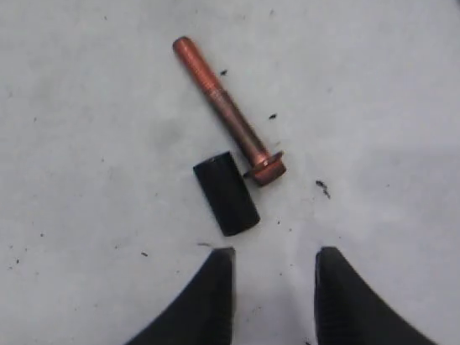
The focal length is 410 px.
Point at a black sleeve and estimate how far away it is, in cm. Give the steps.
Location: (227, 193)
Endpoints: (210, 158), (244, 230)
Size in pixels = √((244 − 210)² + (230 − 158)²) = 80 px
Real size ≈ 3.5 cm
Depth = focal length × real size / size in pixels = 410 × 3.5 / 80 = 17.9 cm
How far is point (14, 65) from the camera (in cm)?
18.2
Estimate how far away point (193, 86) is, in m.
0.19
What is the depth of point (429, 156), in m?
0.20
